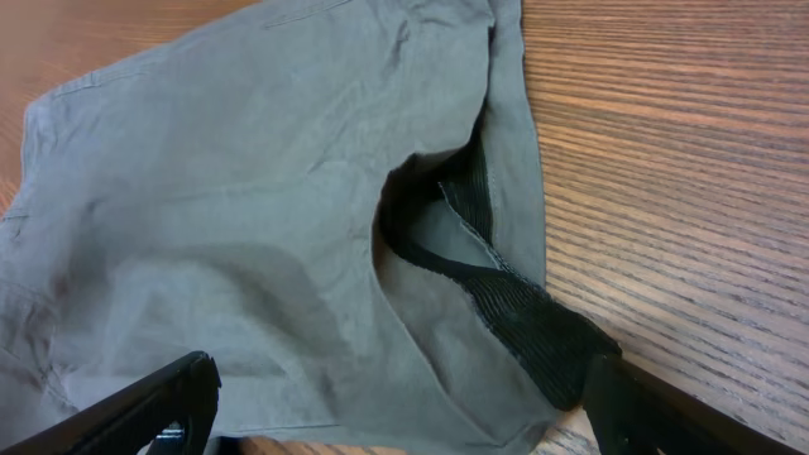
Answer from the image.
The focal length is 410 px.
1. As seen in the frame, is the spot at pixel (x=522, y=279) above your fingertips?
yes
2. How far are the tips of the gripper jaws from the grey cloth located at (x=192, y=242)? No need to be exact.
8in
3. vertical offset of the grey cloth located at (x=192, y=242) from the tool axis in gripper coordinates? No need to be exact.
2in down
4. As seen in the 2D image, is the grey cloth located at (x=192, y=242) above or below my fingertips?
above
